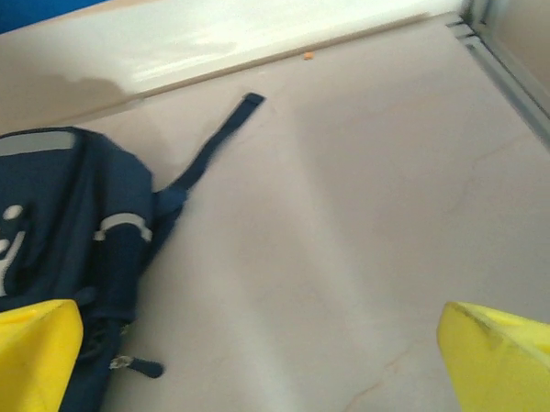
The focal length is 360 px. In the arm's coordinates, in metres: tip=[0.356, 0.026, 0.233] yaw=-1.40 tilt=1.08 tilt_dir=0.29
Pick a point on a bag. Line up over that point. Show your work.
Bag: at (65, 221)
Going straight down, the gripper lands at: (319, 398)
Gap right in the picture ≈ -0.210 m
Gap up in the picture ≈ 0.134 m
Picture right, in the arm's axes = (cos(yaw), sin(yaw)) = (cos(-1.40), sin(-1.40)) = (0.170, -0.985)
Picture up, in the arm's axes = (-sin(yaw), cos(yaw)) = (0.985, 0.170)
Move = gap right * picture right + gap up * picture up = -0.210 * (0.170, -0.985) + 0.134 * (0.985, 0.170) = (0.096, 0.230) m
Target = tip + move = (0.356, 0.026) + (0.096, 0.230) = (0.452, 0.256) m
Distance to move = sqrt(0.096^2 + 0.230^2) = 0.249 m
Lined up already (within 0.02 m)? 0.249 >= 0.02, so no
